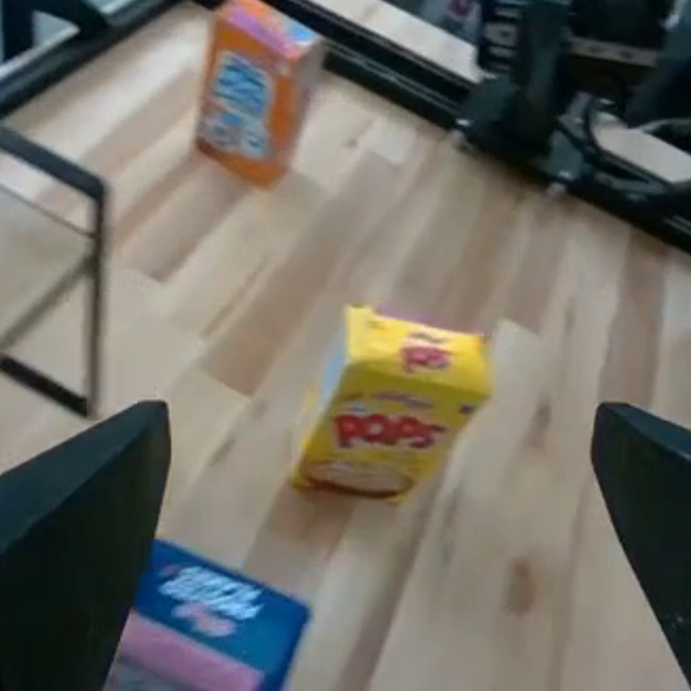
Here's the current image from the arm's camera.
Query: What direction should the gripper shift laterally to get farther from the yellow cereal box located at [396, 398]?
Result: left
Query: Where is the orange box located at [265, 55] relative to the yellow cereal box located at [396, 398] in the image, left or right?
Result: left
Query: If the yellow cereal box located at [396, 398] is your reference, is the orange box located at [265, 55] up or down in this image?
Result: up
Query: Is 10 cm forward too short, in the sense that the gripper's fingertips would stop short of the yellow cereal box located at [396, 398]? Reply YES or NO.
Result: YES
